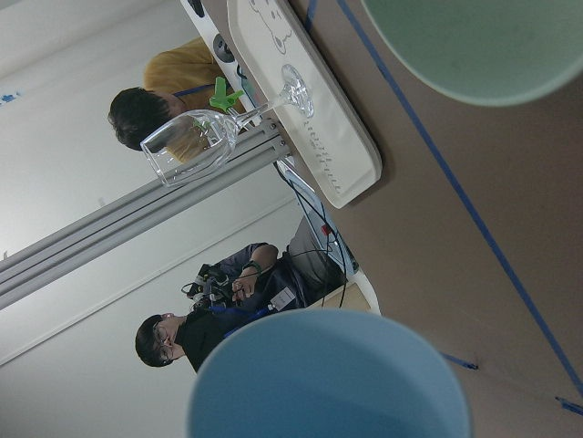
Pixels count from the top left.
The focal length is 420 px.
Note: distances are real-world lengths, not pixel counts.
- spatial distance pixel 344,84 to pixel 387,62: 89 millimeters
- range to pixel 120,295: 2481 millimeters
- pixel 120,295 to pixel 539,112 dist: 2579 millimeters
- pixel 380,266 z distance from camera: 608 millimeters
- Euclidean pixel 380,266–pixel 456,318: 166 millimeters
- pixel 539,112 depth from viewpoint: 214 millimeters
